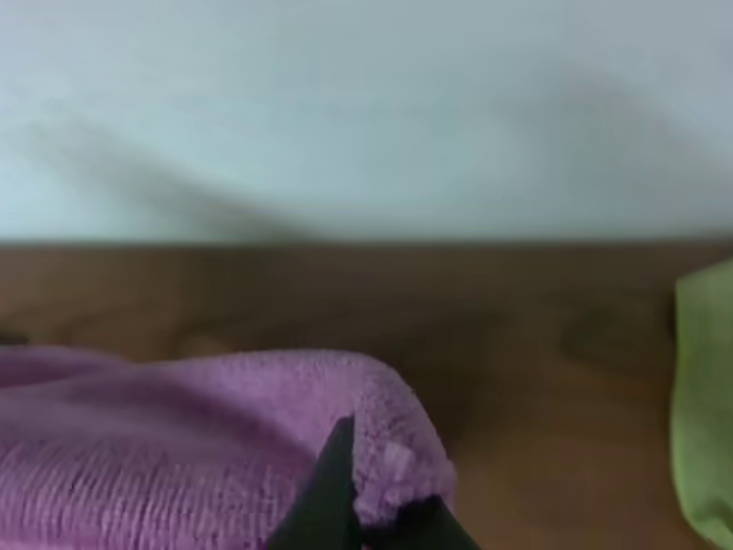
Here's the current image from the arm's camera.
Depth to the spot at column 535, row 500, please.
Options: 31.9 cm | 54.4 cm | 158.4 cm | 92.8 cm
31.9 cm
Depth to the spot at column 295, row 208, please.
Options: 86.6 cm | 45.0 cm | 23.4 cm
45.0 cm
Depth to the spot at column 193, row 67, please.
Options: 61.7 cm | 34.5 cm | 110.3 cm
34.5 cm
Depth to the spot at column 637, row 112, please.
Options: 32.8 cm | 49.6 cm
32.8 cm
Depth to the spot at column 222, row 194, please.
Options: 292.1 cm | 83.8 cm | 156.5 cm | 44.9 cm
44.9 cm
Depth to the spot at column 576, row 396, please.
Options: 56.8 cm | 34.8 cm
34.8 cm
